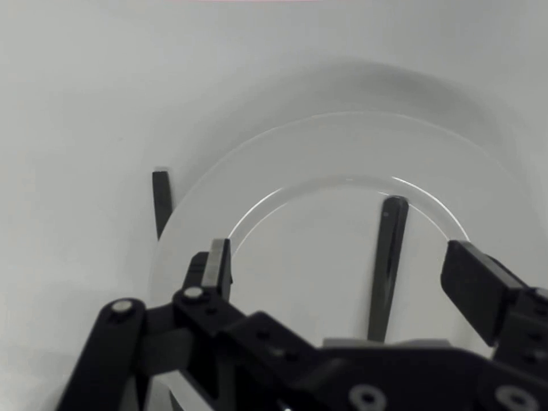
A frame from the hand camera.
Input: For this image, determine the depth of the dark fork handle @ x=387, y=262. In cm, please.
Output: 26.7 cm.
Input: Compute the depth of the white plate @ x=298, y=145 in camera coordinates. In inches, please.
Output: 9.6 in.
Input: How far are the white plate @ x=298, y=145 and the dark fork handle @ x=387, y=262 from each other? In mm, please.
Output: 100 mm.
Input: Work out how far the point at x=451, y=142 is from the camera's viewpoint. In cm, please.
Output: 24.4 cm.
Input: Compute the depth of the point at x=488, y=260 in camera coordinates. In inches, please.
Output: 5.5 in.
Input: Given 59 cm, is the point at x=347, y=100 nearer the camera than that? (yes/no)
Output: Yes.
